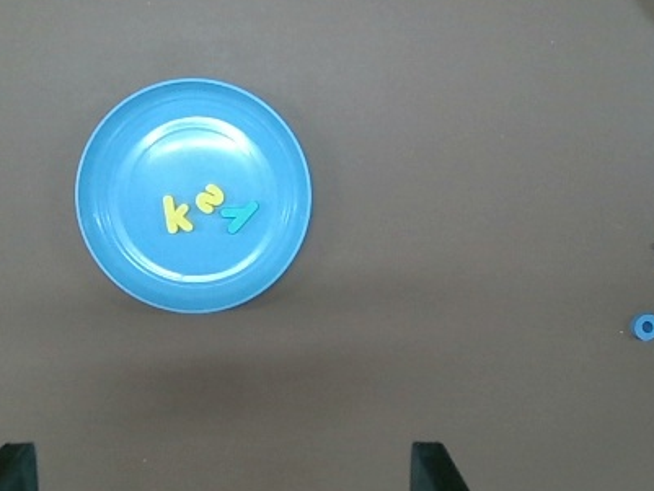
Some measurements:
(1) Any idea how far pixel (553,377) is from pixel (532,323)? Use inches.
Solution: Approximately 2.2 inches.
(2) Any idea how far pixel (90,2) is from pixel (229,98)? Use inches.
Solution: Approximately 5.7 inches.
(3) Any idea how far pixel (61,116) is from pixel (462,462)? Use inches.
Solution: Approximately 18.9 inches.
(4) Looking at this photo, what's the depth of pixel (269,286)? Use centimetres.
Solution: Approximately 56.5 centimetres.
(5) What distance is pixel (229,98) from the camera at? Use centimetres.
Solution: Approximately 52.4 centimetres.
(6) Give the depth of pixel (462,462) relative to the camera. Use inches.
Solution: Approximately 24.1 inches.
